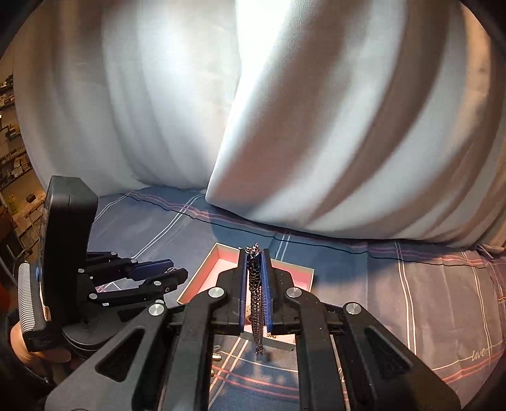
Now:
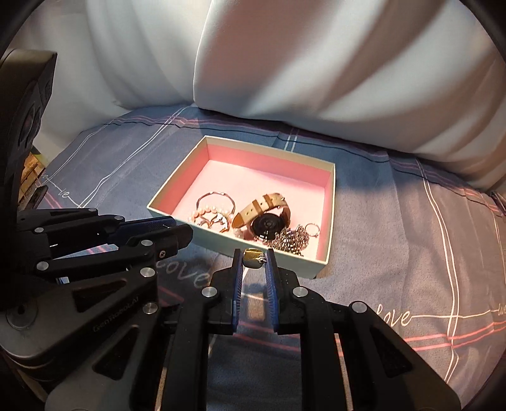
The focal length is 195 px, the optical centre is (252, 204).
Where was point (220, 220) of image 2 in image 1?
hidden
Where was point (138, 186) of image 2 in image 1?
hidden
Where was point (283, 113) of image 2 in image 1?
[279, 223]
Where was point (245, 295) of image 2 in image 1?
[244, 361]
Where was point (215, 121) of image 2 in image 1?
[223, 217]
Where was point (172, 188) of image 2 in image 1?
[193, 286]
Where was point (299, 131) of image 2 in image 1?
[292, 231]
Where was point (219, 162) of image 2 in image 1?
[226, 261]
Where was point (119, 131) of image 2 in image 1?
[138, 208]
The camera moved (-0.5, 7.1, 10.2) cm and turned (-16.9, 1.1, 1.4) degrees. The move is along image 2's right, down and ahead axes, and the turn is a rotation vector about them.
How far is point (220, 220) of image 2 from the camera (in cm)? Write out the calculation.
Same point in image 1: hidden, so can't triangulate
Depth: about 24.4 cm
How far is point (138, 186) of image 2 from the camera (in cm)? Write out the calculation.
Same point in image 1: hidden, so can't triangulate
Depth: about 28.5 cm
